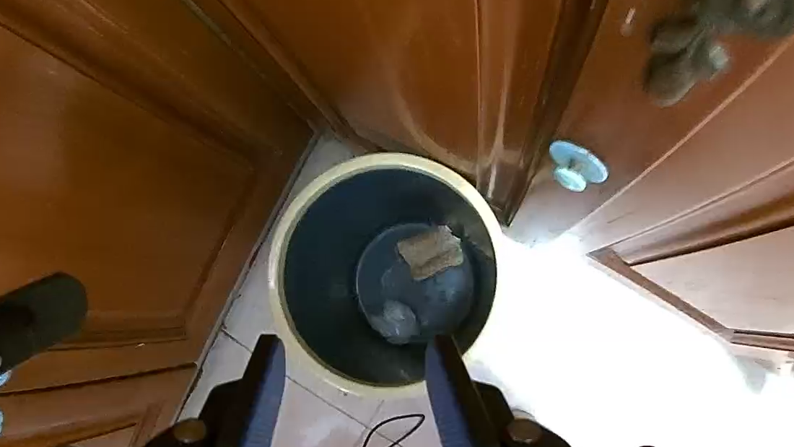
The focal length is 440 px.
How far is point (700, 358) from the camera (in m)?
0.50
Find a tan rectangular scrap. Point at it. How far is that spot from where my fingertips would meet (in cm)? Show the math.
Where the fingertips would meet: pixel (358, 352), depth ≈ 12.9 cm
Tan rectangular scrap: pixel (429, 255), depth ≈ 61.2 cm
Forward = object depth − fingertip depth = 61.2 − 12.9 = 48.3 cm
Right of the fingertips ≈ 10.3 cm
Down from the fingertips ≈ -0.2 cm
Straight-line distance = √(forward² + right² + down²) = √(48.3² + 10.3² + (-0.2)²) = 49.4 cm
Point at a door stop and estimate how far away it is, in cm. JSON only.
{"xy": [577, 165], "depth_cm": 21.6}
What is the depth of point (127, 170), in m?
0.37
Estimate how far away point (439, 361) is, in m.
0.11
